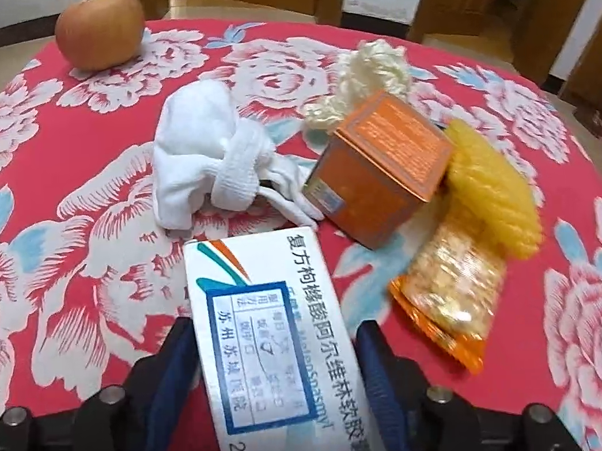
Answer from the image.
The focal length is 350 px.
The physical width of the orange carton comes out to 44 mm.
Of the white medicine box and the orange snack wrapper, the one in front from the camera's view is the white medicine box.
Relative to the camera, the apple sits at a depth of 192 mm.
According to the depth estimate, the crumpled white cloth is 135 mm from the camera.
